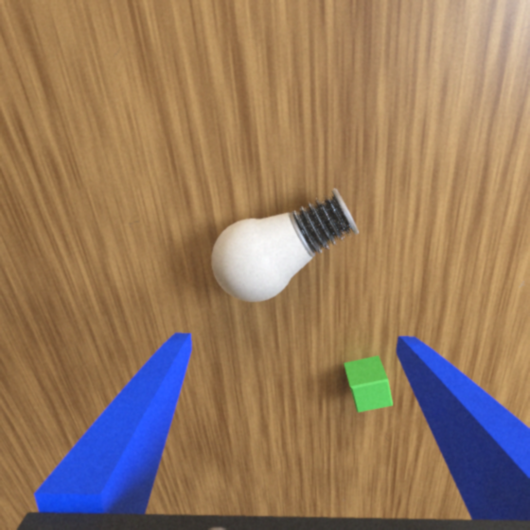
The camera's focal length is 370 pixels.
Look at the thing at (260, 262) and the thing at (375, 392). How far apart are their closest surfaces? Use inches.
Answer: 3.3 inches
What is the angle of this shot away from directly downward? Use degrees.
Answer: 27 deg
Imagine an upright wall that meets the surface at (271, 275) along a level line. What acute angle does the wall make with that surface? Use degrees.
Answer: 64 deg
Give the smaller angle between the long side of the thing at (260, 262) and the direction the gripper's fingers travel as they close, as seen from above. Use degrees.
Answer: 31 deg
